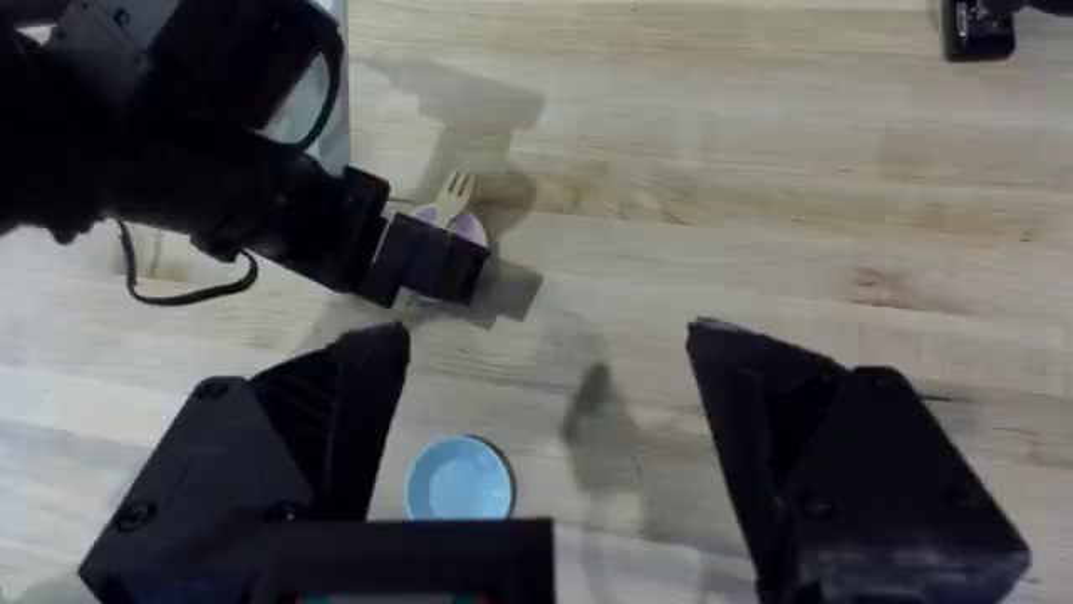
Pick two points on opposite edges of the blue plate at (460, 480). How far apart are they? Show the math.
Physical span: about 7.8 cm
Edge pixels: (408, 477), (513, 477)
Span in pixels = 513 - 408 = 105 px
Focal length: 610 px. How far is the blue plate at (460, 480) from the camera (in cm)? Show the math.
Distance from the camera = focal length * physical span / span in pixels = 610 * 7.8 / 105 = 45.3 cm
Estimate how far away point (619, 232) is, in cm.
46.5
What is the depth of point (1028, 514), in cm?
38.3
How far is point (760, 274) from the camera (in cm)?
44.0
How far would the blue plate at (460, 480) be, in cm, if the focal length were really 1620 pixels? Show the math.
Distance from the camera = focal length * physical span / span in pixels = 1620 * 7.8 / 105 = 120.3 cm
